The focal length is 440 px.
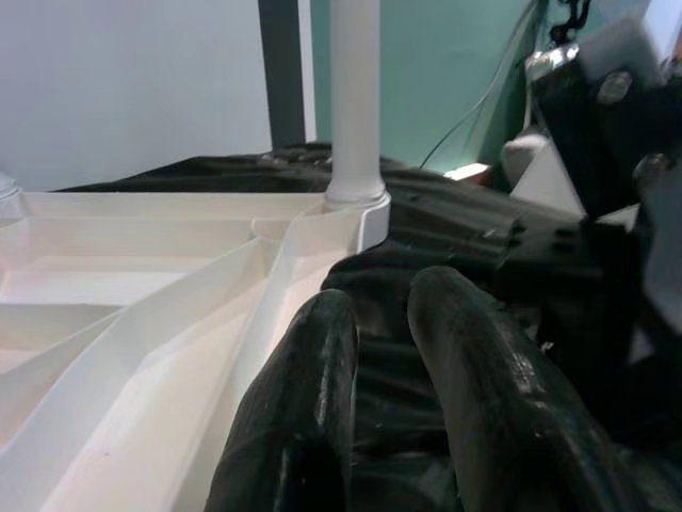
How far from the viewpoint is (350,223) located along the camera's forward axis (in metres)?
0.28

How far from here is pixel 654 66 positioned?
4.31 inches

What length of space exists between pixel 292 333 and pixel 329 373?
0.50 inches

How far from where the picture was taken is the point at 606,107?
0.381 ft

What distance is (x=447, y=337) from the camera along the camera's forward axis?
0.246 ft

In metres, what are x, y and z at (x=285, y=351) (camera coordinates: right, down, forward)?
(-0.010, 0.016, 0.070)

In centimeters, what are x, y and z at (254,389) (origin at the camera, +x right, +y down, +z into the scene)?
(-1.4, 2.1, 6.7)

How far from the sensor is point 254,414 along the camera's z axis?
62 millimetres

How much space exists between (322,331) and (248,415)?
0.02 m

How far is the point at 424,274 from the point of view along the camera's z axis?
9.6 cm

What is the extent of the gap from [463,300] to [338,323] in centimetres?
2.3

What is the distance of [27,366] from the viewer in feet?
0.54

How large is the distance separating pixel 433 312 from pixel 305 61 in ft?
2.50

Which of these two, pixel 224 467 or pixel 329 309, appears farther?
pixel 329 309

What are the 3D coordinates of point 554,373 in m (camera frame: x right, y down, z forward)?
(0.030, 0.017, 0.061)

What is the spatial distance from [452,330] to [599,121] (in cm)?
8.4

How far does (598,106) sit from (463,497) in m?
0.11

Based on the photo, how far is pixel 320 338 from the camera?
0.07 meters

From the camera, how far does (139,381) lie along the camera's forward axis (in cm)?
19.2
